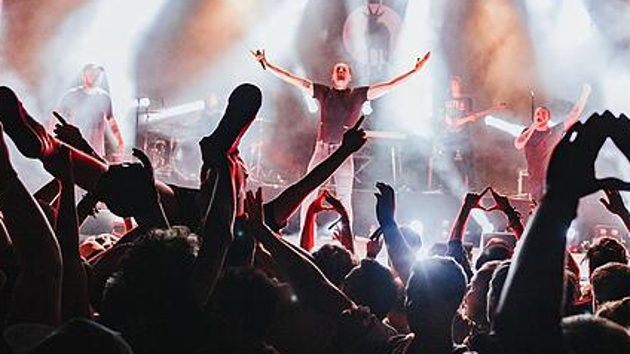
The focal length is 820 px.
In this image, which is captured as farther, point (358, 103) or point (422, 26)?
point (422, 26)

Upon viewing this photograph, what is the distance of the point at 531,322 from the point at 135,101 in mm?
15871

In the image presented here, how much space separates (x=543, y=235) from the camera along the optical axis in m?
1.41

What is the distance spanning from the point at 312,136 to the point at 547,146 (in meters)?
6.12

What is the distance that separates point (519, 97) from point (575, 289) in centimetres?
1458

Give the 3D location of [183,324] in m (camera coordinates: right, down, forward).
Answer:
(-0.32, 0.36, 2.07)

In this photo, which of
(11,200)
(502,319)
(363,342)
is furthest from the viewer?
(363,342)

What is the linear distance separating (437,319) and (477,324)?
3.90 ft

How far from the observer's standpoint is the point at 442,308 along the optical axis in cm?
238

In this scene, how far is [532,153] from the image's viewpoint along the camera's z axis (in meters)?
13.0

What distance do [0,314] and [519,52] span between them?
15.7 metres

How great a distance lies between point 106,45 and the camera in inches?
662

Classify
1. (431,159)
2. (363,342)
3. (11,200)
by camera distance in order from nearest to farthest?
(11,200) → (363,342) → (431,159)

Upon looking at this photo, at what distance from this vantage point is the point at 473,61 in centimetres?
1722

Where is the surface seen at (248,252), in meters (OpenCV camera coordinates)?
(-0.22, 0.25, 2.82)

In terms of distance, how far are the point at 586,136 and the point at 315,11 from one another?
53.1ft

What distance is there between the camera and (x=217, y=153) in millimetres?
2496

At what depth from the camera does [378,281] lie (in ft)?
10.0

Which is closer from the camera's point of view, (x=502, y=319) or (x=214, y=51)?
(x=502, y=319)

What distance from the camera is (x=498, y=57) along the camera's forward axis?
56.3 ft

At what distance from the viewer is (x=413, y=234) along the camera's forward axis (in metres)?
5.14

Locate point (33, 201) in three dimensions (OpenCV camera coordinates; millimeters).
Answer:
(-729, 63, 2241)

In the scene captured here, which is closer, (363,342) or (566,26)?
(363,342)
